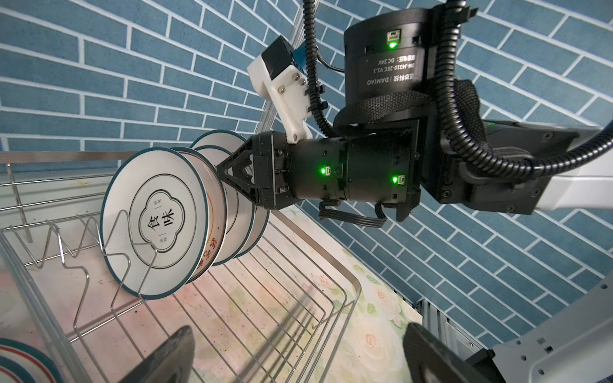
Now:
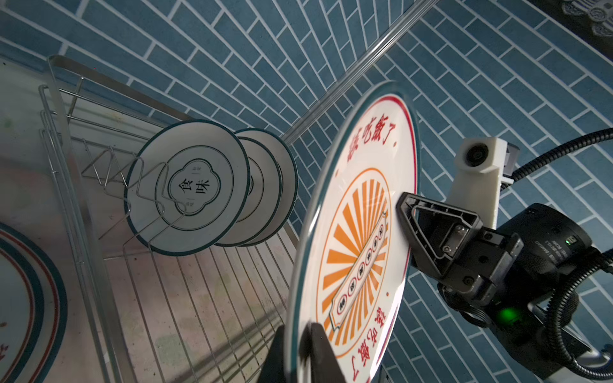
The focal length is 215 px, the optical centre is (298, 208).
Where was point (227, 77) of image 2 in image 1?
[172, 93]
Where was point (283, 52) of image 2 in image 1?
[215, 38]
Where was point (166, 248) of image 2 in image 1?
[156, 291]
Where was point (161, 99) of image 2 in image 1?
[120, 146]
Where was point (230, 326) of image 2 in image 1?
[255, 338]
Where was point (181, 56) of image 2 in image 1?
[115, 94]
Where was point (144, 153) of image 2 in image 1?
[105, 208]
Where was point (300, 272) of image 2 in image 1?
moved
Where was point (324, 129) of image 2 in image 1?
hidden
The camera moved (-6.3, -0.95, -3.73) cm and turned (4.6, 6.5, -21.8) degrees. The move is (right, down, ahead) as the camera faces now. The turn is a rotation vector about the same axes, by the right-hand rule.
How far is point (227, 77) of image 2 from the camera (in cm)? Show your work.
In image 1: (172, 93)
Lens distortion: small, but non-square pixels can throw off triangulation
Depth ≈ 51.4 cm
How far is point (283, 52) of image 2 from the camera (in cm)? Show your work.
In image 1: (215, 38)
Lens distortion: small, but non-square pixels can throw off triangulation
Depth ≈ 53.7 cm
